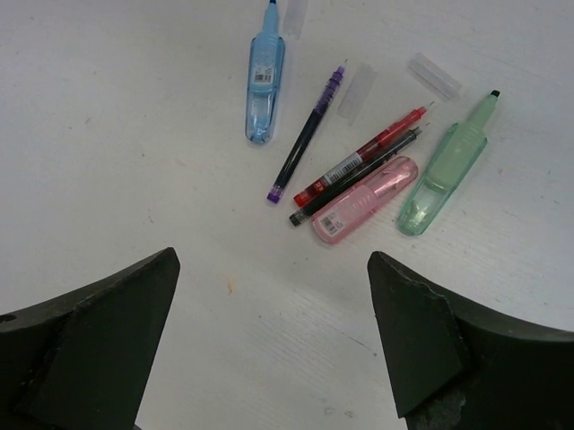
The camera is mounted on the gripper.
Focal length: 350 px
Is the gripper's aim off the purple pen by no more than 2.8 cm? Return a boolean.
False
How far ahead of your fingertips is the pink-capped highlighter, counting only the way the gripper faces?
Around 9.0 cm.
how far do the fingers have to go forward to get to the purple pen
Around 13.6 cm.
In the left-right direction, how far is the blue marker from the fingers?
1.0 cm to the left.
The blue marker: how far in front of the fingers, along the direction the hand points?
Around 19.4 cm.
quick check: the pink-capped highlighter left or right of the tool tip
Right.
